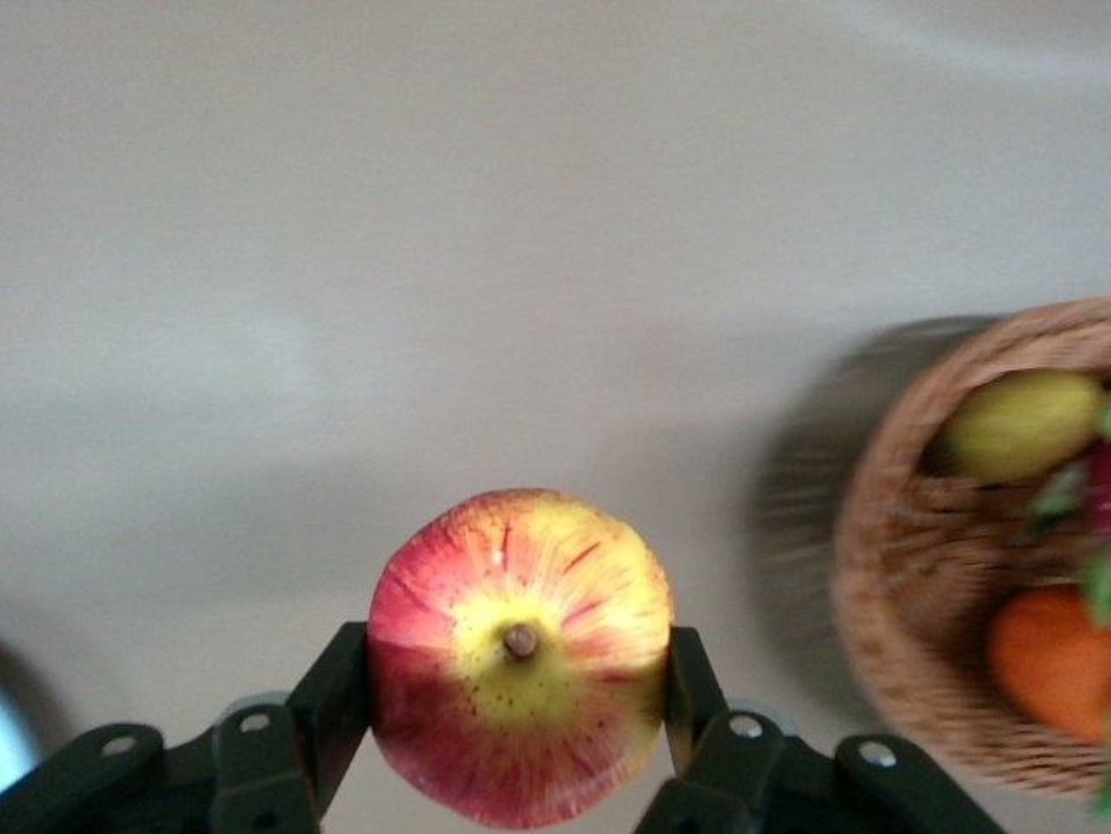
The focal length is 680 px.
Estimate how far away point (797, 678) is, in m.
0.39
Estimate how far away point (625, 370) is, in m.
0.37
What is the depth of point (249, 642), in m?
0.38
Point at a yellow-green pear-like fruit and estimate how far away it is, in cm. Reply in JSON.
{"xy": [1025, 421], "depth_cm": 30.7}
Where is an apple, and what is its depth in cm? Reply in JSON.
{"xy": [518, 626], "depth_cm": 13.5}
